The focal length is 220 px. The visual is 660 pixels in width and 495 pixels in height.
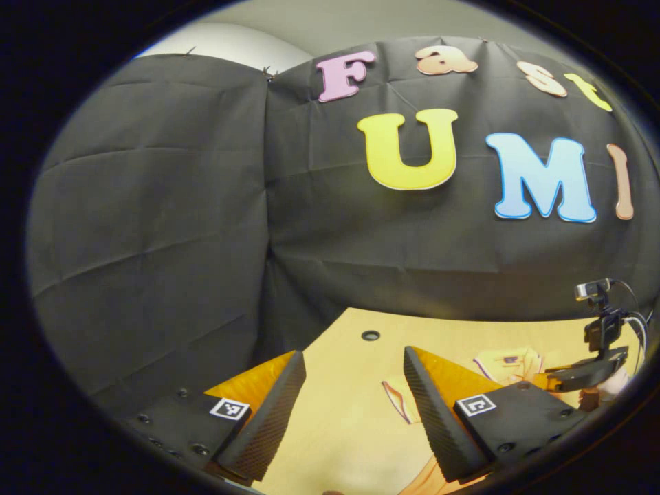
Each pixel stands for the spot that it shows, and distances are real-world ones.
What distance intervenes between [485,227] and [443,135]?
394 mm

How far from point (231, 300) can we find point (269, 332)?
317 millimetres

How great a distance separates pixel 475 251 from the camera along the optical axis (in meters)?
0.585

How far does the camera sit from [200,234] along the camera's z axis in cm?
77.9

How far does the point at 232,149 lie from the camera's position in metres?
0.914

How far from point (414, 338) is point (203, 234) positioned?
2.892 feet

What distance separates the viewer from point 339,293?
2.899 ft

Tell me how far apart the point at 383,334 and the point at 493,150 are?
30.97 inches

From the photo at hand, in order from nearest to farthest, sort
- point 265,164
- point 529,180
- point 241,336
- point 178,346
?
point 529,180 < point 178,346 < point 241,336 < point 265,164

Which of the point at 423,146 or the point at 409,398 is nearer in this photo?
the point at 409,398

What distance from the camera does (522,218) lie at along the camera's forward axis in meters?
0.486

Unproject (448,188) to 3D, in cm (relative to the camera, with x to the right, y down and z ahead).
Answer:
(38.3, -22.6, 62.1)

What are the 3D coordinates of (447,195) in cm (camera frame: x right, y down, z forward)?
(37.8, -19.6, 62.6)

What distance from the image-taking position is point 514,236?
0.505 meters

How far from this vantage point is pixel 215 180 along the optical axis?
844mm

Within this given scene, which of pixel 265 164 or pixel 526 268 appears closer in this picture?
pixel 526 268

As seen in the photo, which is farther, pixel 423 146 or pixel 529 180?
pixel 423 146

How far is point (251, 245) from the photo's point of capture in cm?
100.5

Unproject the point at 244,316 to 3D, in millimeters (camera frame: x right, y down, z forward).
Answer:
(-401, 355, 915)

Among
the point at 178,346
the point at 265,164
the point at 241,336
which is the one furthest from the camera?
the point at 265,164

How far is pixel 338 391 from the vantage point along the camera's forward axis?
0.403 meters

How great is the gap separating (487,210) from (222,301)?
1.069 m

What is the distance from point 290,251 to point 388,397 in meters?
0.800
